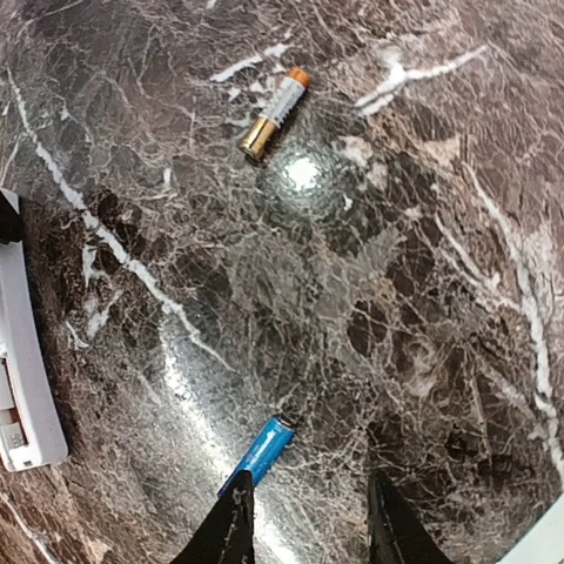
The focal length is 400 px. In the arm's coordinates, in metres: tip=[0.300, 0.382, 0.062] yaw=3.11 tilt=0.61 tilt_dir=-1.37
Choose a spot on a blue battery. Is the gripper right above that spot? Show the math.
Blue battery: pixel (276, 434)
Where the gripper would land: (331, 442)
Gap right in the image ~ -0.018 m
Gap up in the image ~ 0.004 m
Image right, in the arm's axes = (cos(yaw), sin(yaw)) = (cos(3.11), sin(3.11)) = (-1.000, 0.032)
Image up, in the arm's axes = (-sin(yaw), cos(yaw)) = (-0.032, -1.000)
Move = gap right * image right + gap up * image up = -0.018 * (-1.000, 0.032) + 0.004 * (-0.032, -1.000) = (0.018, -0.005) m
New position = tip + move = (0.300, 0.382) + (0.018, -0.005) = (0.318, 0.377) m
Distance to move = sqrt(0.018**2 + (-0.005)**2) = 0.019 m
Lined up (within 0.02 m)? 0.019 < 0.02, so yes
